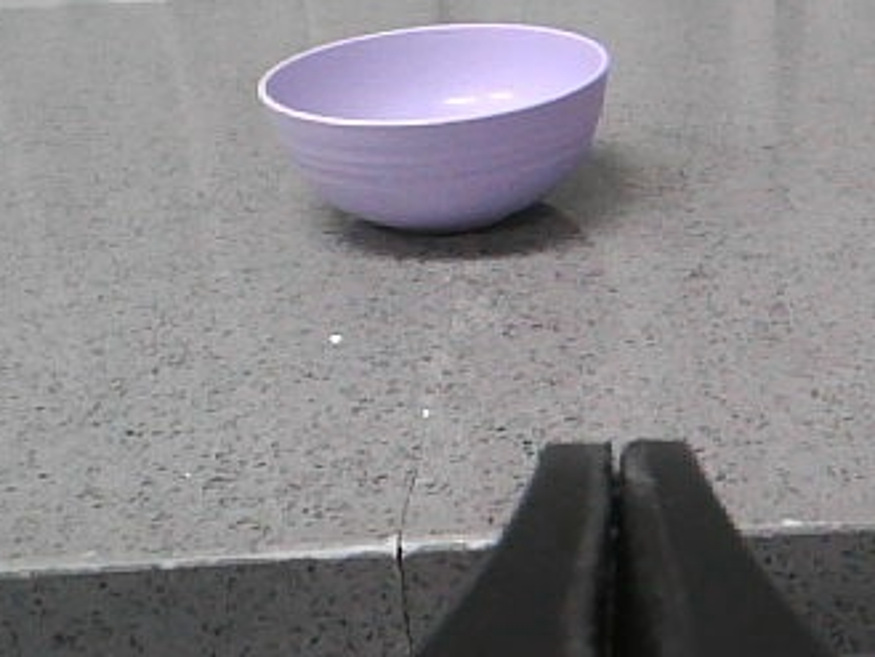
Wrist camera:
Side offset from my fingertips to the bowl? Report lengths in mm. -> left 63 millimetres
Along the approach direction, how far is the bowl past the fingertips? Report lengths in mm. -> 330 millimetres
